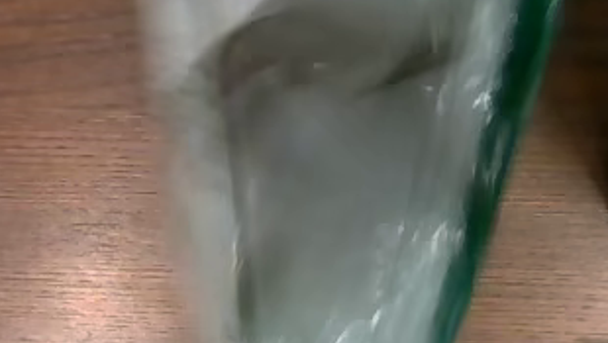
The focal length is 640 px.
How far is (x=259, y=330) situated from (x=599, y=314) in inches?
4.28

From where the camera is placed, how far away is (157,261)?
213 mm

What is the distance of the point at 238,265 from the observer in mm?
208

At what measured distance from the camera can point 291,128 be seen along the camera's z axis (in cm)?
18.7

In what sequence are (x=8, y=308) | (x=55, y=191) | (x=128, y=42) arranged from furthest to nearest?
(x=8, y=308) > (x=55, y=191) > (x=128, y=42)

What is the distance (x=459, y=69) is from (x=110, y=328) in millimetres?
147

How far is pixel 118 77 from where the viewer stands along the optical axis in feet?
0.63

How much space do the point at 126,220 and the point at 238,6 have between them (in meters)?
0.08

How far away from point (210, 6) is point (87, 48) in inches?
1.56

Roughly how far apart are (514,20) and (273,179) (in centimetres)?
8.3

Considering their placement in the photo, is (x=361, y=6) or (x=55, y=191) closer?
(x=361, y=6)

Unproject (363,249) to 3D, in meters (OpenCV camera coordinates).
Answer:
(0.019, 0.024, 0.197)

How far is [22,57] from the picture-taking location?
0.643ft

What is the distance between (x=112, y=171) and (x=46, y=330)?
69 mm

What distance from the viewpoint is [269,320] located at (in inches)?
8.39

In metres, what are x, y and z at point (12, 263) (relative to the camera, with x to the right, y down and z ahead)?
(-0.096, 0.031, 0.225)

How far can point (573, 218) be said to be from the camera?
0.587 feet

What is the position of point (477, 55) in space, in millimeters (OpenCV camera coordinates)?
(47, -31, 168)

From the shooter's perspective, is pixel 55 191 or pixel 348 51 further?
pixel 55 191

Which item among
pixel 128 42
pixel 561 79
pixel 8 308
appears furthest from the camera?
pixel 8 308

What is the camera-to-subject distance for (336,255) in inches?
7.84

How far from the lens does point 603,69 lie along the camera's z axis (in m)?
0.16
